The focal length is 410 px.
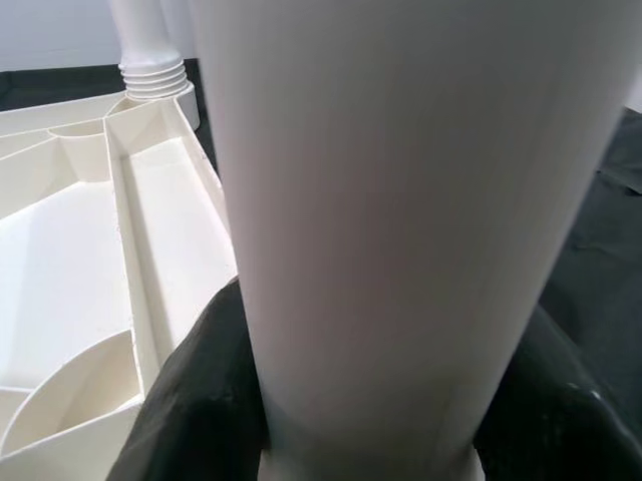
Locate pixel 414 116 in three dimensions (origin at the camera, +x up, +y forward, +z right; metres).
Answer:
(0.013, 0.042, 0.010)

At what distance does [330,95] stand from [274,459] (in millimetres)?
58

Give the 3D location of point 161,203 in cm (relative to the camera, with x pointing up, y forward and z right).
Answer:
(2.2, 26.8, -10.7)

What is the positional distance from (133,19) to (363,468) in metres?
0.361

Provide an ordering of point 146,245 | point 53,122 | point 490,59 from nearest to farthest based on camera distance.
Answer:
point 490,59
point 146,245
point 53,122

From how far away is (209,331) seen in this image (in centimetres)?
6.2

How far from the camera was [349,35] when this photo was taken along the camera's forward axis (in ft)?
0.127

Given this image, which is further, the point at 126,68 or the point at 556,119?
the point at 126,68

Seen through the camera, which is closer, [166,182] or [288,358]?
[288,358]

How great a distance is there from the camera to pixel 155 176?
0.296m

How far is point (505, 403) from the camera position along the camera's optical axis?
57mm

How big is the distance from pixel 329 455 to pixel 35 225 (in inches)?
10.89

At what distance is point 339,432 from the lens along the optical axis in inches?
2.25

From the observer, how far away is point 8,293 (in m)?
0.216

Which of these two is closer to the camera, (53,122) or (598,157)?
(598,157)

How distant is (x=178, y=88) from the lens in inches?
13.54

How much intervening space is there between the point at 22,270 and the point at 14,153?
0.273ft

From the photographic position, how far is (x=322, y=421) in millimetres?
57

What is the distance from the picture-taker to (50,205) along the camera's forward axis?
0.905 ft

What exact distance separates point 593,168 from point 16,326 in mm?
243

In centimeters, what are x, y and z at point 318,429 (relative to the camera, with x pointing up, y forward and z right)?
(-2.8, 5.8, 0.0)

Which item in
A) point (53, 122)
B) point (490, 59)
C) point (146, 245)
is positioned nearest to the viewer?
point (490, 59)
